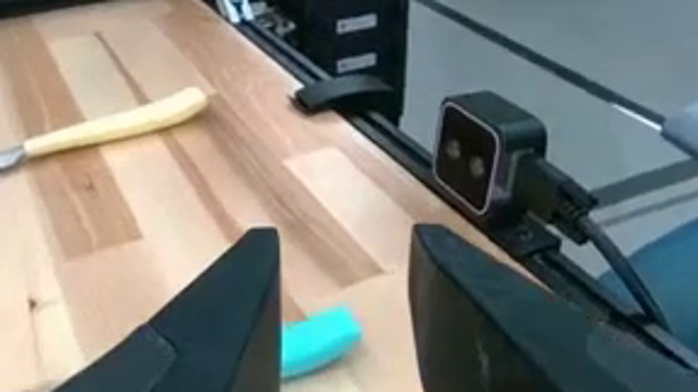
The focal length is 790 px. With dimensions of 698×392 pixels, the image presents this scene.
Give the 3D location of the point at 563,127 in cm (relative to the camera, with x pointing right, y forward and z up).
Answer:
(60.9, 231.5, 20.1)

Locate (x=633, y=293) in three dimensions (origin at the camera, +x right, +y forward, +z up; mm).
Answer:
(113, 329, -38)

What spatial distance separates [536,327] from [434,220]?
313 millimetres

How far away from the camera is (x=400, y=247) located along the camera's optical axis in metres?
0.372

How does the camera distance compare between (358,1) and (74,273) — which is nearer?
(74,273)

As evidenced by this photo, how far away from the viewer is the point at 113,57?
0.565 metres

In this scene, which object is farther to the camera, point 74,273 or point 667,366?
point 74,273

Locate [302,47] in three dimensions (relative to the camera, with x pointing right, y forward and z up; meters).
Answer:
(-0.048, 0.781, 0.149)

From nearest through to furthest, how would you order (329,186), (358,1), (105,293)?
(105,293) < (329,186) < (358,1)

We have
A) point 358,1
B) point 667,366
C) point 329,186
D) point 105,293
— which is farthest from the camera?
point 358,1

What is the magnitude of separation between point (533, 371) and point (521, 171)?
292 mm

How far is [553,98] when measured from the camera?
2488 millimetres

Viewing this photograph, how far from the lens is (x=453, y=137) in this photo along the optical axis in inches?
14.92

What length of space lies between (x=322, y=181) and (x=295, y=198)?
21 millimetres

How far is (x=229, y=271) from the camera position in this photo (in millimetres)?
90

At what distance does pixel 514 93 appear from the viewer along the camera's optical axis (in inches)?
98.58

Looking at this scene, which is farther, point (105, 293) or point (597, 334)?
point (105, 293)

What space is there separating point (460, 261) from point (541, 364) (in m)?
0.025

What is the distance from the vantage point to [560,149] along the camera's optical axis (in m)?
2.217

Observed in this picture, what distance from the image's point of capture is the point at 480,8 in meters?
3.114

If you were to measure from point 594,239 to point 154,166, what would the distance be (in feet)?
0.766

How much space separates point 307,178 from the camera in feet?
1.384

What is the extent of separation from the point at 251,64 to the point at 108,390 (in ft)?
1.662
